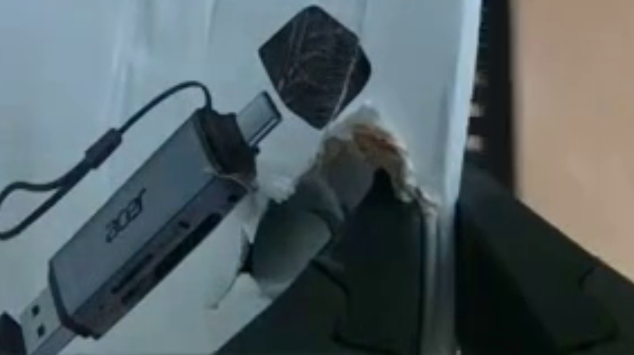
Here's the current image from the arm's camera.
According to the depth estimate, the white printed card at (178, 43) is 10.9 cm from the camera.
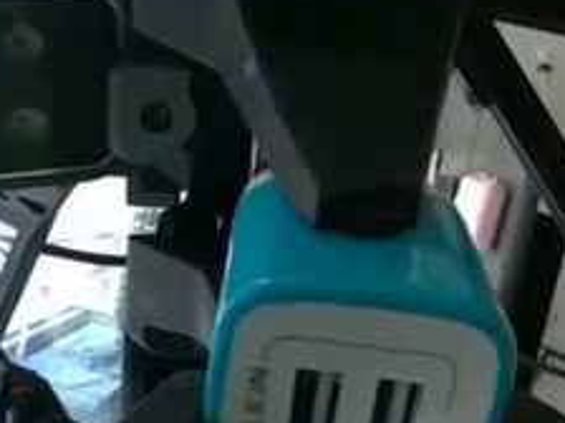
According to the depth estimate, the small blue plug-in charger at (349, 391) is 8.6 cm from the camera.
